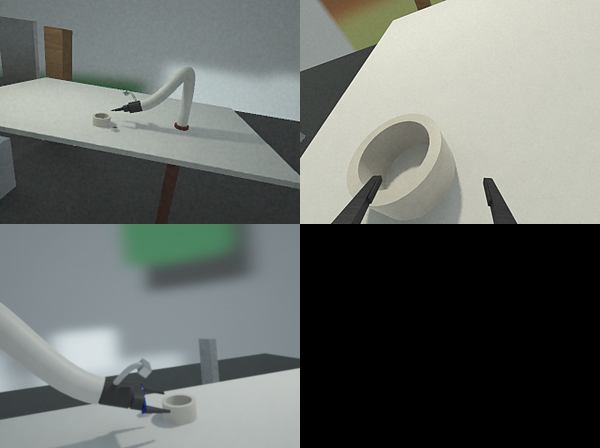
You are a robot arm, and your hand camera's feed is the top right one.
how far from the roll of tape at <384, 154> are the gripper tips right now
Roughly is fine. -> About 5 in
